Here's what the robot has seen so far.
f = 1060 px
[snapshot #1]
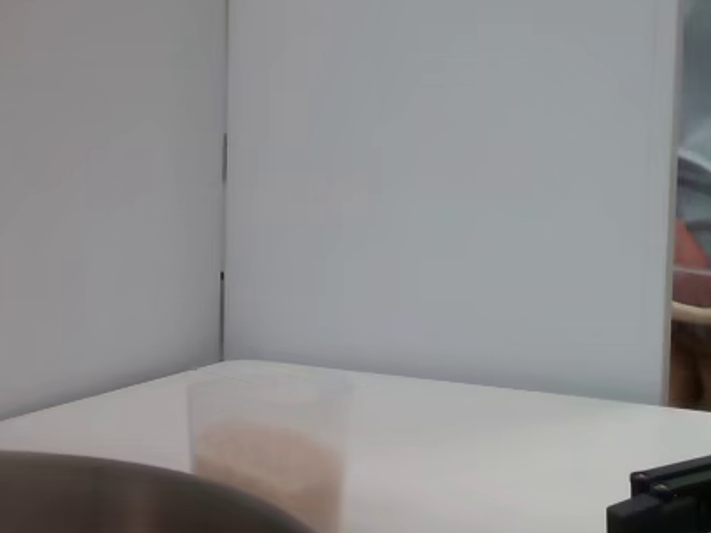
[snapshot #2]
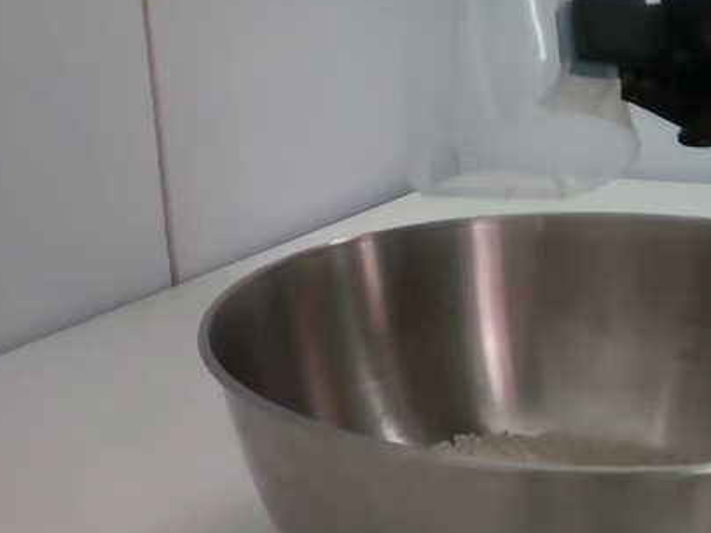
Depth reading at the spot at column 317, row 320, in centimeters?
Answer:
The camera is 38.3 centimetres from the spot at column 317, row 320.
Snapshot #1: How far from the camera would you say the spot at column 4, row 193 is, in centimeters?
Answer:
That's 72.7 centimetres.
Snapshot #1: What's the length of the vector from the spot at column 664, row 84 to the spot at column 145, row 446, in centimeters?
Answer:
About 44.4 centimetres.
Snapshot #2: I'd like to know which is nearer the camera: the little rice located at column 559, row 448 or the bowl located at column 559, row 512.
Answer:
The bowl is closer to the camera.
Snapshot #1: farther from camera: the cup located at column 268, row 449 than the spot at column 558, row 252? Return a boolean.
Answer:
False
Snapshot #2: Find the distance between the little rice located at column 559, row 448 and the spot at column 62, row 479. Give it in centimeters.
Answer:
roughly 19.4 centimetres
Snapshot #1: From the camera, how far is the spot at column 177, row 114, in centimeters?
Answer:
Its depth is about 89.5 centimetres.
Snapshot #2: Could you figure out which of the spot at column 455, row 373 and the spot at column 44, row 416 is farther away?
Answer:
The spot at column 44, row 416, it's more distant.
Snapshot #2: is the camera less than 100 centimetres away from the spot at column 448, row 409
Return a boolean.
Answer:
True
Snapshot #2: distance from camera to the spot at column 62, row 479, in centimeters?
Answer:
Its depth is about 42.8 centimetres.
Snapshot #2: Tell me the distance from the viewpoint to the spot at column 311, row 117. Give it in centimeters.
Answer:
Somewhere near 79.1 centimetres.
